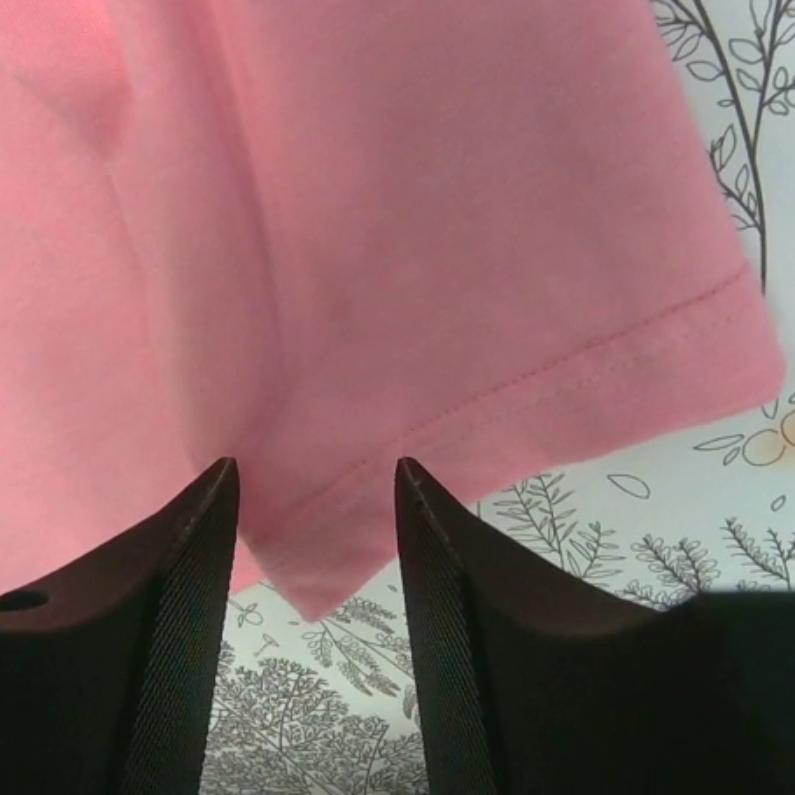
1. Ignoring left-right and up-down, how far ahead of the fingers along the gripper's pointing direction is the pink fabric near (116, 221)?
38 mm
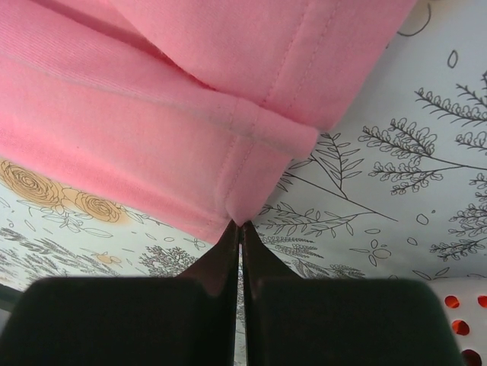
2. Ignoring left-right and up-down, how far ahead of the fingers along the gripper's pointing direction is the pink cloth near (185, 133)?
8 mm
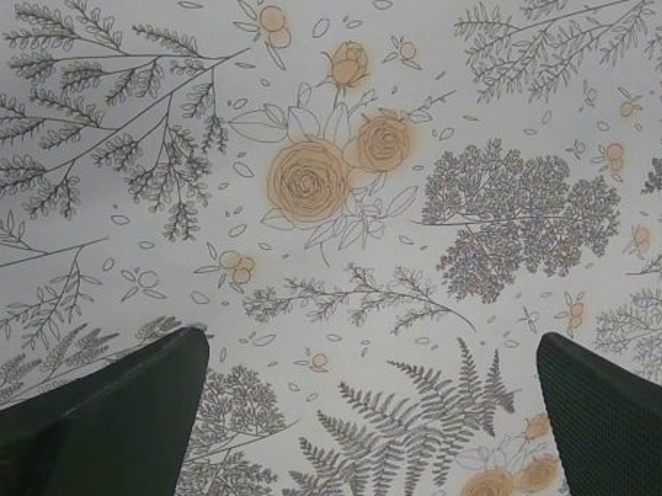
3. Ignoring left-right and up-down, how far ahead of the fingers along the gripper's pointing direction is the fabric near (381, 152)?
140 mm
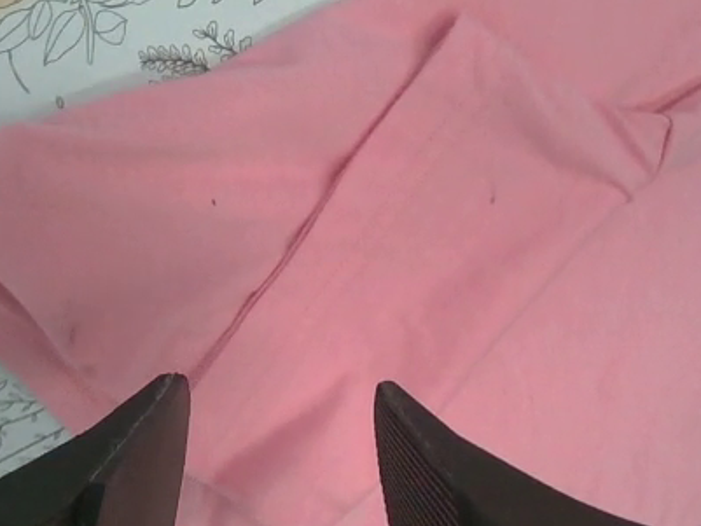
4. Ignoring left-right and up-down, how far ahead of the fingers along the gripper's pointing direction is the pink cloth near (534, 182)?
99 mm
